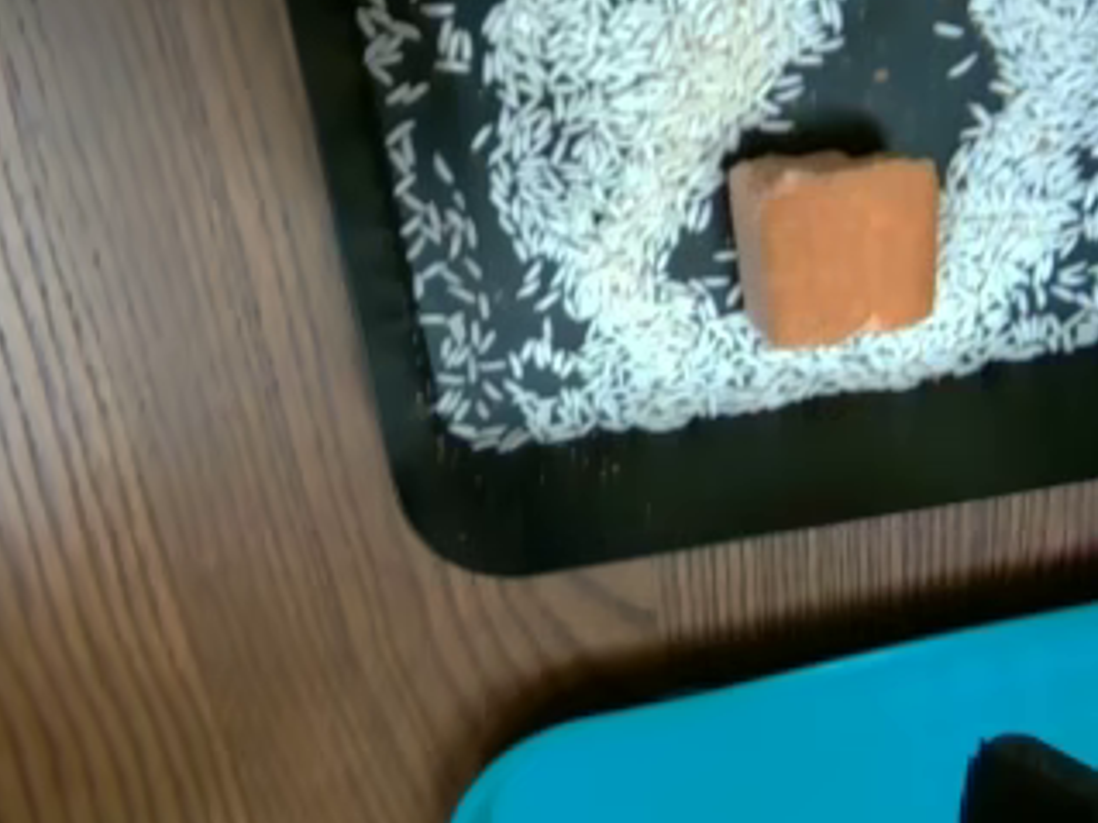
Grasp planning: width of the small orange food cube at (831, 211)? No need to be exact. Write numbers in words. four centimetres
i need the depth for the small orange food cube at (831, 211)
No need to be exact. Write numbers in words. twenty-two centimetres
